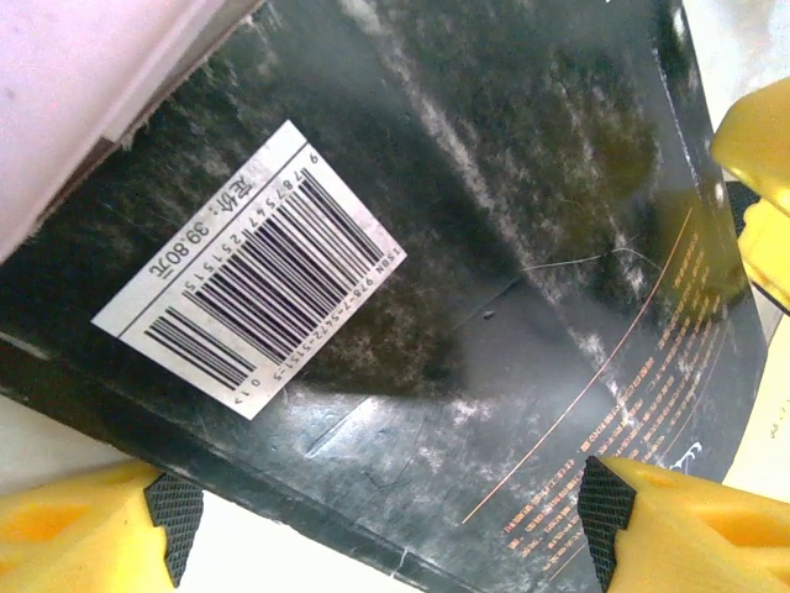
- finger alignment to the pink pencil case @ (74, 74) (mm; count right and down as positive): (-45, -71)
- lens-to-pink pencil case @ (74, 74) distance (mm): 68
